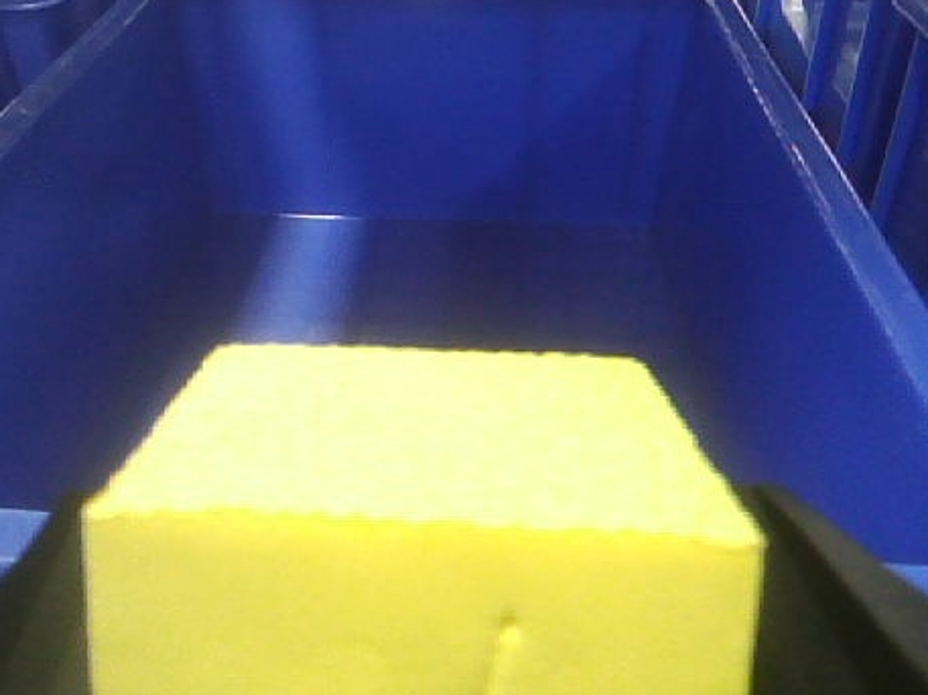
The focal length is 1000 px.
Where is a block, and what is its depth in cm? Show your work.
Pixel: (392, 576)
Edges: (86, 575), (760, 575)
Size in pixels = 760 - 86 = 674 px
True size ≈ 5.1 cm
Depth = focal length × true size / size in pixels = 1000 × 5.1 / 674 = 7.6 cm
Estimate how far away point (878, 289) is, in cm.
33.7
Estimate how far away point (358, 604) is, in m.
0.07
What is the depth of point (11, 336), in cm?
41.7
